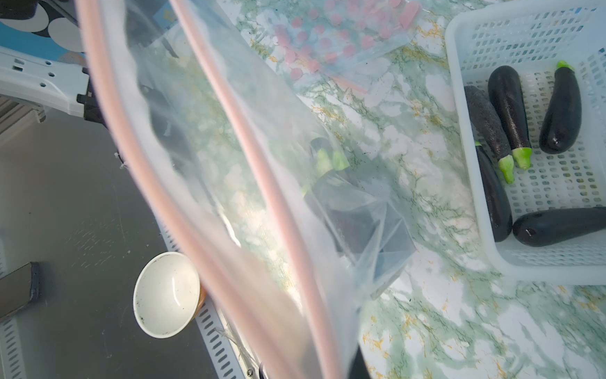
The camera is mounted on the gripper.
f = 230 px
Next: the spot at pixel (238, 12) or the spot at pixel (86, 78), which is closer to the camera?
The spot at pixel (86, 78).
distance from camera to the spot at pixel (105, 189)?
54.1 centimetres.
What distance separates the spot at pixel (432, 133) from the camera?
39.2 centimetres.
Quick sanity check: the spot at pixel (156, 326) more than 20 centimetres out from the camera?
Yep.
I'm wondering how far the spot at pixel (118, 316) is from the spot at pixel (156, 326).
14.0 centimetres.
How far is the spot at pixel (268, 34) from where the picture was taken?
51.0 centimetres.
